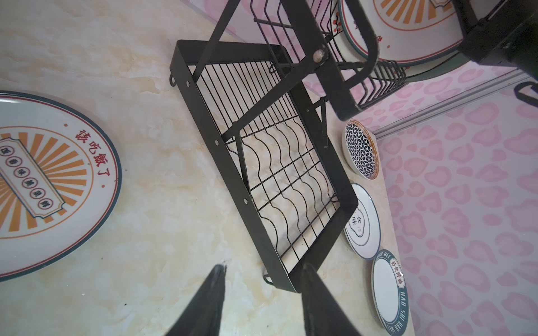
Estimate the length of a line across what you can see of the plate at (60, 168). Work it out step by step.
True size ~ 16.6 cm
Edge pixels: (60, 103), (60, 258)
Size in pixels = 258 - 103 = 155 px
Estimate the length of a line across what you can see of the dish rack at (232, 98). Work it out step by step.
True size ~ 29.5 cm
Edge pixels: (217, 168), (405, 78)
Size in pixels = sqrt((405 - 217)**2 + (168 - 78)**2) = 208 px
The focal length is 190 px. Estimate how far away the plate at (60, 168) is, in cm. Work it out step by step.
Distance = focal length * true size / size in pixels = 190 * 16.6 / 155 = 20.3 cm
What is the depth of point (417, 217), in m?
0.70
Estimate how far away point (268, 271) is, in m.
0.32
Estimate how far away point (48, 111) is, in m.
0.22
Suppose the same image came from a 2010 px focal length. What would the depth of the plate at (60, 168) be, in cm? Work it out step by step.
Distance = focal length * true size / size in pixels = 2010 * 16.6 / 155 = 215.3 cm
